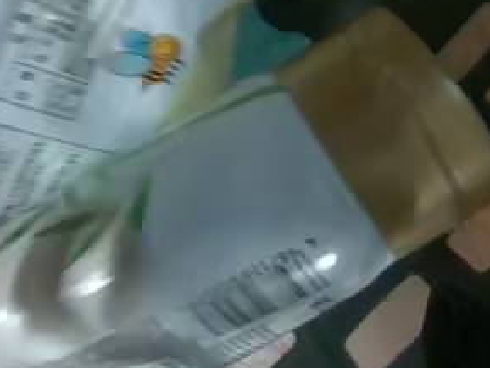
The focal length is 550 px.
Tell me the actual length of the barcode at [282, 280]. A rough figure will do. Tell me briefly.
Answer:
Best guess, 25 mm.
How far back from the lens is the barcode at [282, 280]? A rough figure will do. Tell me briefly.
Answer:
Roughly 107 mm from the viewpoint.
